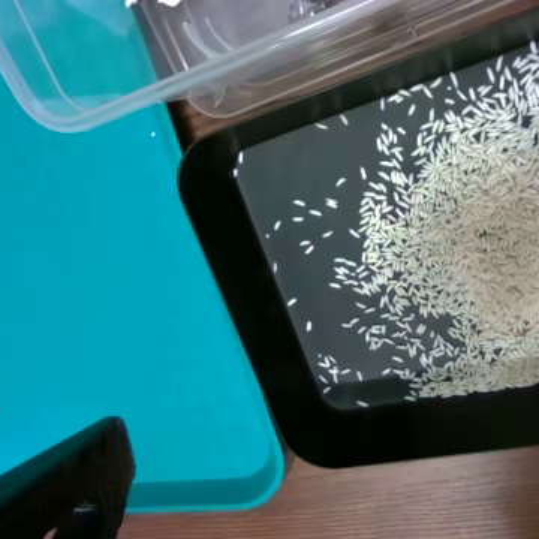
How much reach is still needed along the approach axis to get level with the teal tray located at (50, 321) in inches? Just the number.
8.4
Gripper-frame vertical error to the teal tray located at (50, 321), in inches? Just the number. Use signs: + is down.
4.0
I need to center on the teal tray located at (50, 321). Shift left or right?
left
